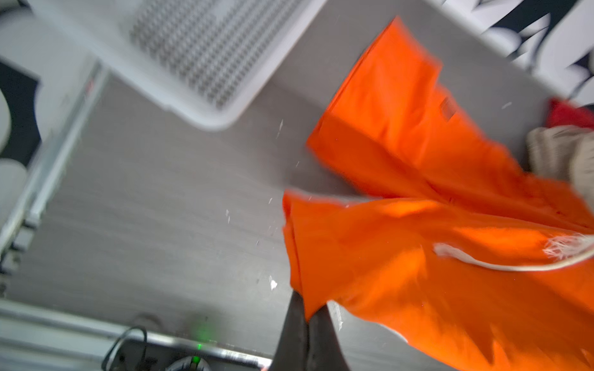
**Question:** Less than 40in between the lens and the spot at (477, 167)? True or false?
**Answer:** True.

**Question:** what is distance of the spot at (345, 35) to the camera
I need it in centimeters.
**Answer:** Approximately 39.3cm.

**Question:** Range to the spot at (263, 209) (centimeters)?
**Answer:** Approximately 35.7cm.

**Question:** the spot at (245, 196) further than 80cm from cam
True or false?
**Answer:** False.

